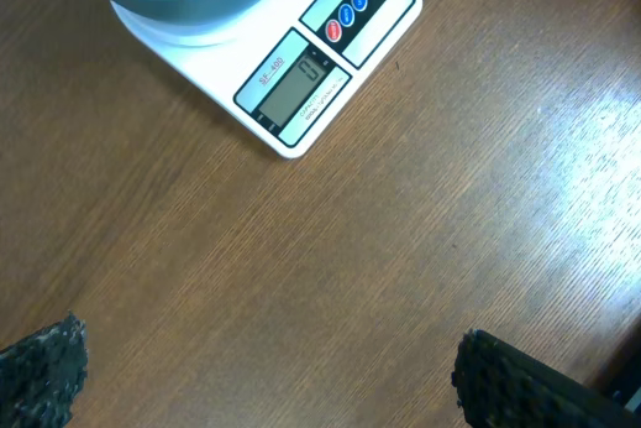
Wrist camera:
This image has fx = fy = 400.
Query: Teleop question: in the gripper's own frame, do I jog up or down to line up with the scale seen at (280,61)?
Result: up
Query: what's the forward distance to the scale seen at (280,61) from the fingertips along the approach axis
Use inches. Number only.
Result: 9.0
